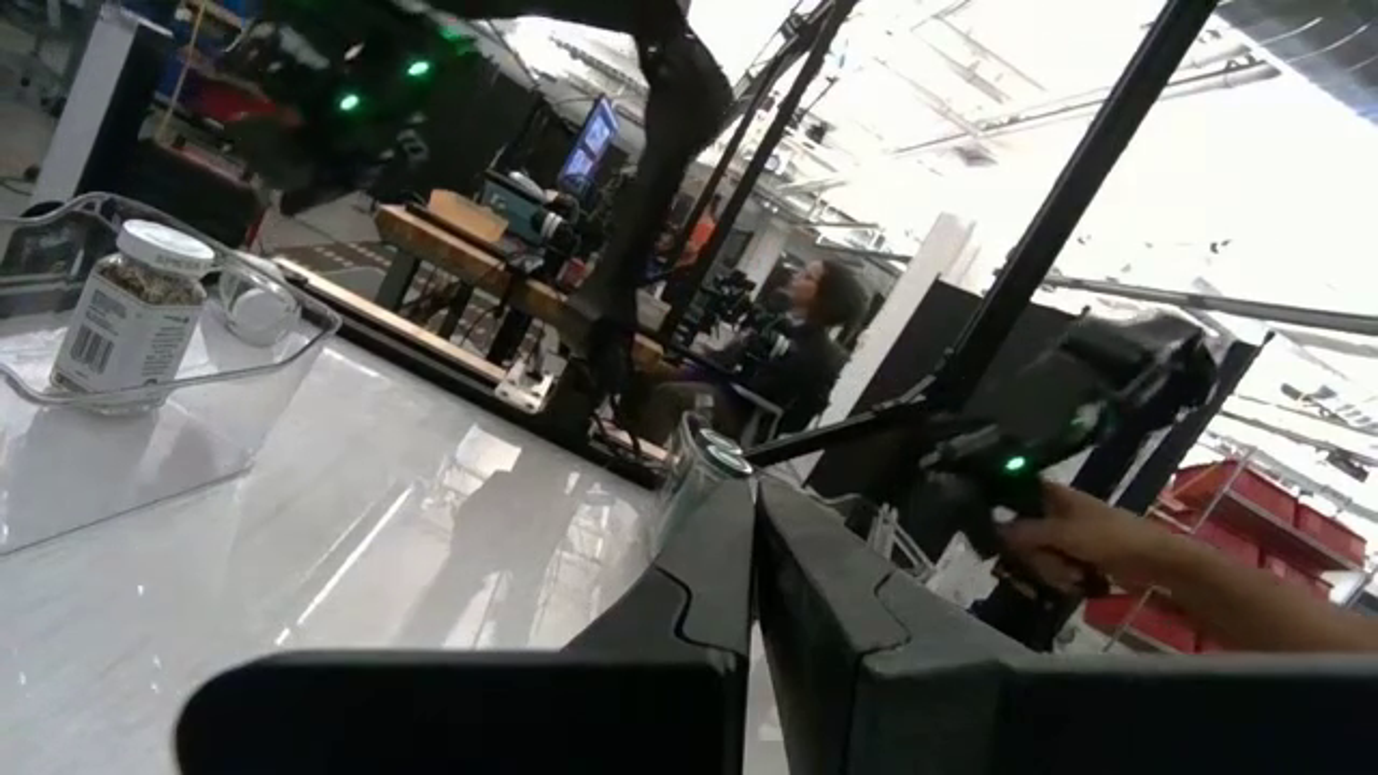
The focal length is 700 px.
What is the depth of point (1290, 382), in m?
3.62
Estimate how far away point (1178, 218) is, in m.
3.71
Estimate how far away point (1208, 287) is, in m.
3.82
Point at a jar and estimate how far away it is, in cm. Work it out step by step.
Position in the image: (136, 315)
Edges: (109, 389), (167, 227)
Size in pixels = sqrt((167 - 109)^2 + (389 - 227)^2) = 172 px
Actual size ≈ 10.3 cm
Distance = focal length * actual size / size in pixels = 700 * 10.3 / 172 = 41.9 cm
